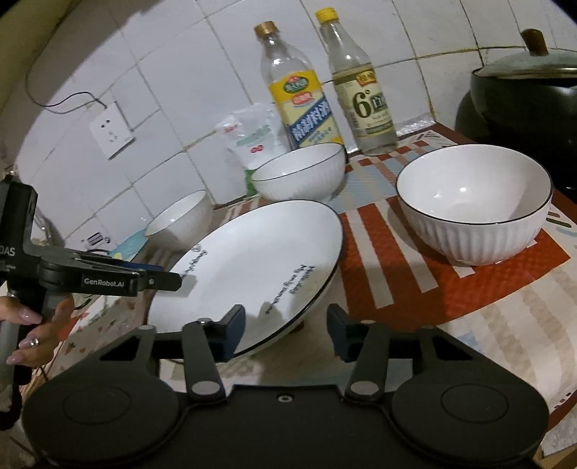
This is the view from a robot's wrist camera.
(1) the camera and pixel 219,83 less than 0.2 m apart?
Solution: no
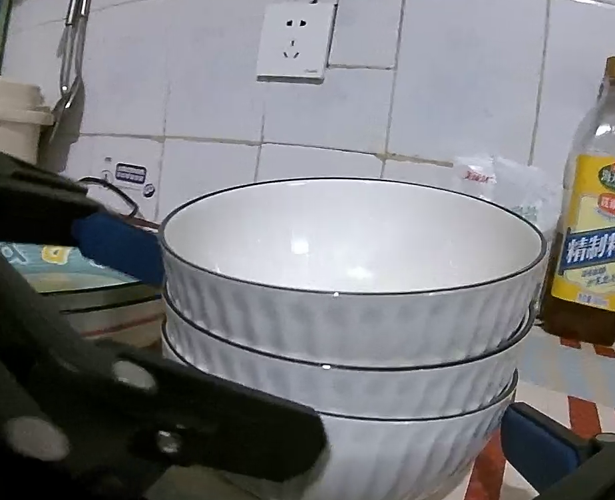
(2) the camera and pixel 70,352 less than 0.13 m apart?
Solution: yes
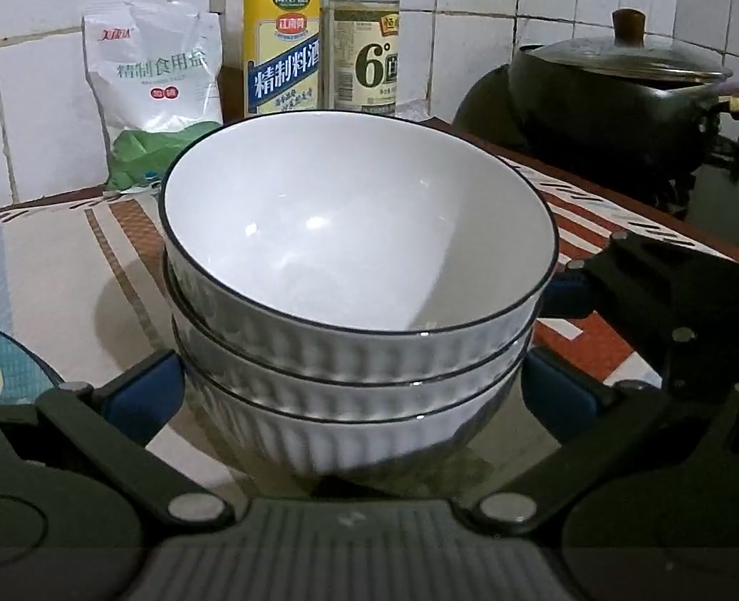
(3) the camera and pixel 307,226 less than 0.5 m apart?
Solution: yes
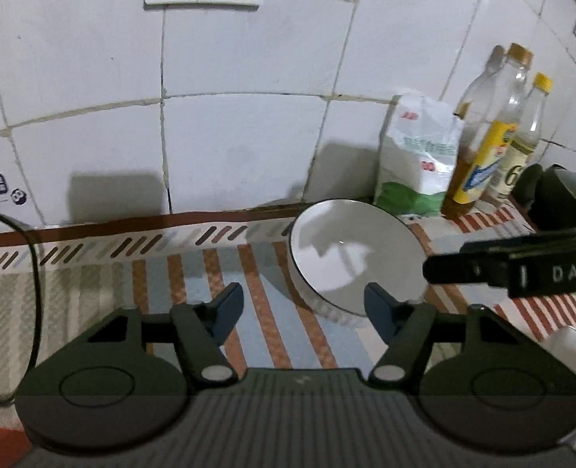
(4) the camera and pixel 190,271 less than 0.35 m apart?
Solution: yes
